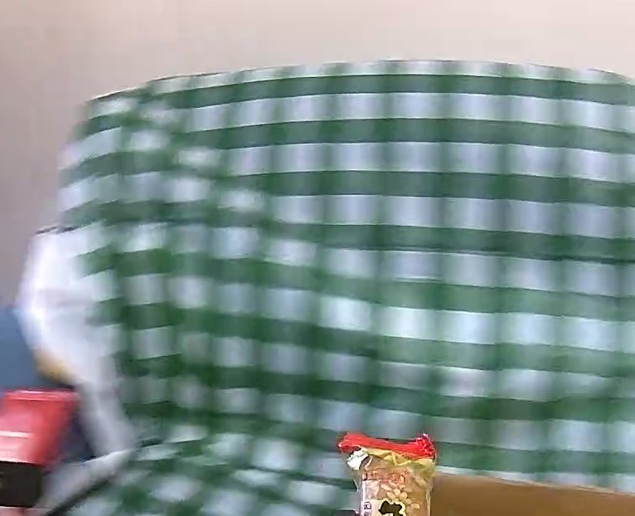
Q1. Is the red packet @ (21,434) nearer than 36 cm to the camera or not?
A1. Yes.

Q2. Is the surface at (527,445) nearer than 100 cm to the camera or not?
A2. Yes.

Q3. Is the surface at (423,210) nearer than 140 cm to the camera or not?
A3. Yes.

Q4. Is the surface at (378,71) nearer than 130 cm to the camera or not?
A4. Yes.

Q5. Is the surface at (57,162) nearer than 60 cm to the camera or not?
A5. No.

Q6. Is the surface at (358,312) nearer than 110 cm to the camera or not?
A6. Yes.

